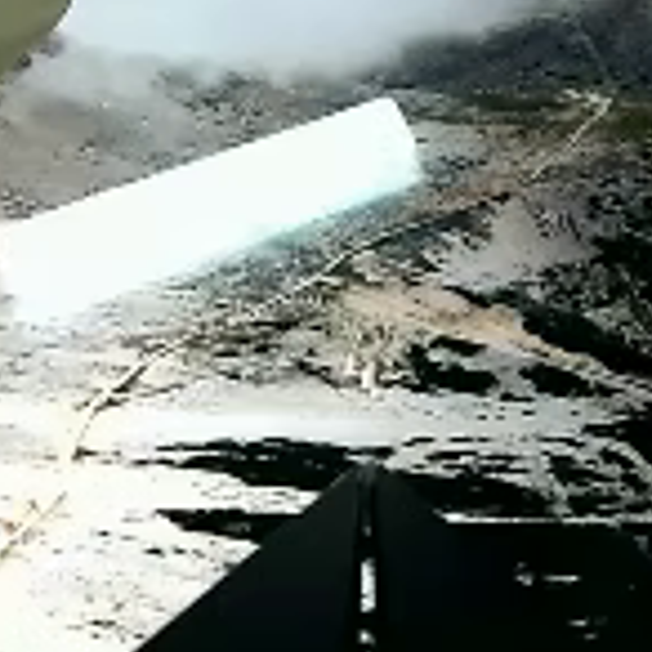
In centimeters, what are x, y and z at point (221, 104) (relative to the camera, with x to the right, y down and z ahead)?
(-4.9, -10.4, 50.9)

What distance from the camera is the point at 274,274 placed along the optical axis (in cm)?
48.3

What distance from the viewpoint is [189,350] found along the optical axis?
465 mm

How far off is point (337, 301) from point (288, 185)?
0.195 ft

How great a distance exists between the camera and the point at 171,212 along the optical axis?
0.483 meters

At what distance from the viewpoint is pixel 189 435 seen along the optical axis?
0.455 meters

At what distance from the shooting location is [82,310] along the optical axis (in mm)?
462

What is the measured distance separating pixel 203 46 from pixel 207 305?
0.437 ft

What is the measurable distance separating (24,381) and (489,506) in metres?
0.205

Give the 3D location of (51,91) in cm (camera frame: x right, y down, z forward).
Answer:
(-12.5, -10.7, 49.4)

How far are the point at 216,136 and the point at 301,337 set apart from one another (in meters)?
0.105

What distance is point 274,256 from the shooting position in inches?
19.09

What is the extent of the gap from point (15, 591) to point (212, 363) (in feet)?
0.401

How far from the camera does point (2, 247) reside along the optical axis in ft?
1.516

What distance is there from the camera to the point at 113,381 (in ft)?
1.497

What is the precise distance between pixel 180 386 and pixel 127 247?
0.219ft

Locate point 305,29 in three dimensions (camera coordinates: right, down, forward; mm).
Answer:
(-10, -146, 532)

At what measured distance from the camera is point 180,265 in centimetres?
47.6
